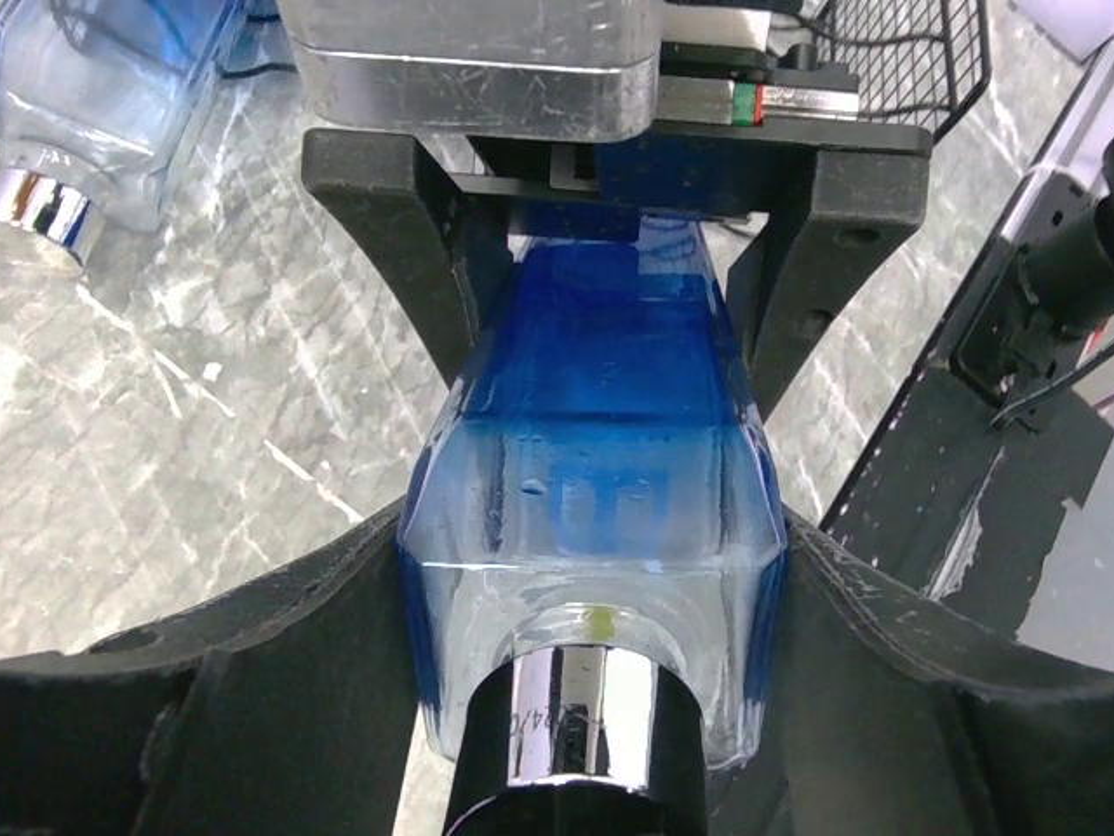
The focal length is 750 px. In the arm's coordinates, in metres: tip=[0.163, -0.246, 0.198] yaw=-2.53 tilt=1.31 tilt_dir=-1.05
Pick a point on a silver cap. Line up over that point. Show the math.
Silver cap: at (28, 201)
Going straight down, the gripper lands at: (602, 510)
Offset right in the image ≈ -0.169 m
Offset up in the image ≈ 0.118 m
Image right, in the arm's axes = (cos(yaw), sin(yaw)) = (cos(-2.53), sin(-2.53)) = (-0.819, -0.574)
Image up, in the arm's axes = (-sin(yaw), cos(yaw)) = (0.574, -0.819)
Move = offset right × image right + offset up × image up = -0.169 × (-0.819, -0.574) + 0.118 × (0.574, -0.819) = (0.206, 0.000) m
Target = tip + move = (0.163, -0.246) + (0.206, 0.000) = (0.369, -0.246) m
Distance to move = √(0.206² + 0.000²) = 0.206 m
Already lined up (within 0.02 m)? 0.206 ≥ 0.02, so no
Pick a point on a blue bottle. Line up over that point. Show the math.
Blue bottle: at (590, 523)
Going straight down, the gripper lands at: (602, 510)
Offset right in the image ≈ -0.011 m
Offset up in the image ≈ -0.013 m
Image right, in the arm's axes = (cos(yaw), sin(yaw)) = (cos(-2.53), sin(-2.53)) = (-0.819, -0.574)
Image up, in the arm's axes = (-sin(yaw), cos(yaw)) = (0.574, -0.819)
Move = offset right × image right + offset up × image up = -0.011 × (-0.819, -0.574) + (-0.013) × (0.574, -0.819) = (0.002, 0.017) m
Target = tip + move = (0.163, -0.246) + (0.002, 0.017) = (0.165, -0.229) m
Distance to move = √(0.002² + 0.017²) = 0.017 m
Already lined up (within 0.02 m)? 0.017 < 0.02, so yes
